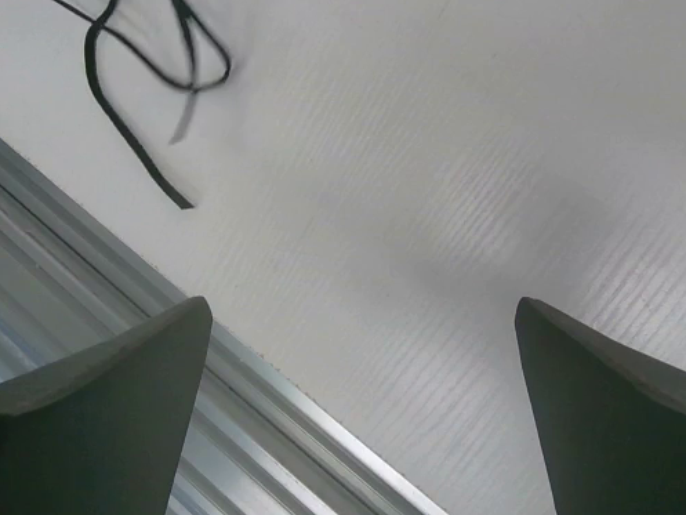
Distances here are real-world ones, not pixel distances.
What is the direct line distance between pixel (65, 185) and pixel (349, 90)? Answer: About 188 mm apart.
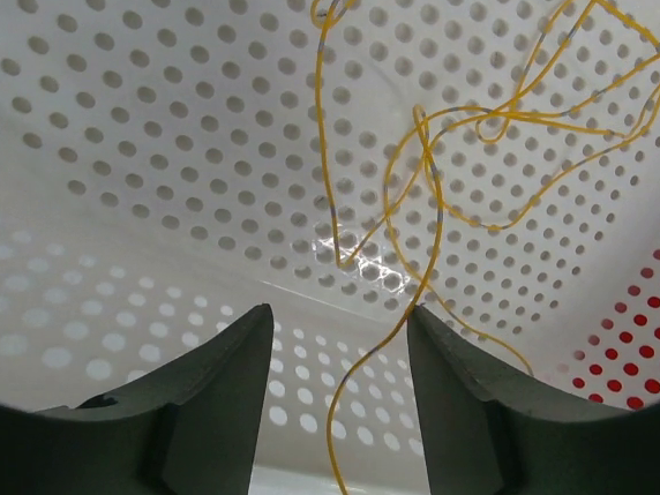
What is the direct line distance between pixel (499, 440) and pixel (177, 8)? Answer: About 166 mm apart.
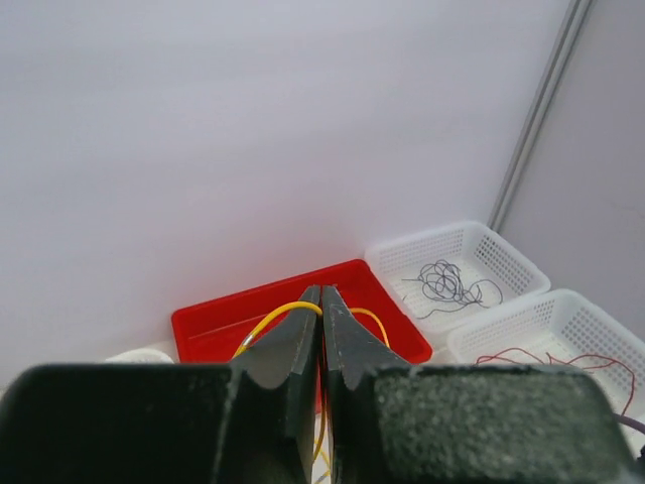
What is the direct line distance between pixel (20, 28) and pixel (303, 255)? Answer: About 574 mm apart.
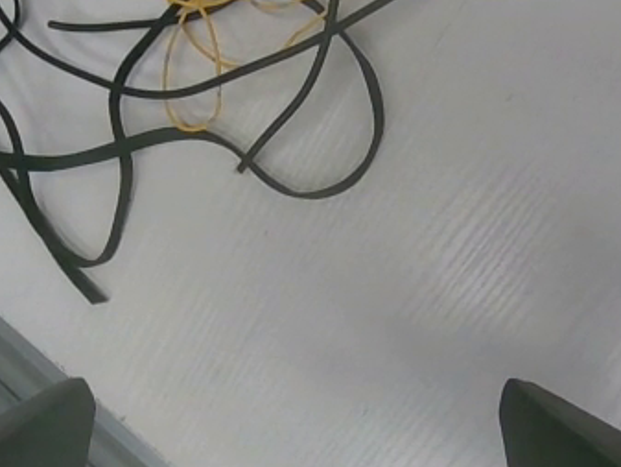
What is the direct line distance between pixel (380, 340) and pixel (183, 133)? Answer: About 115 mm apart.
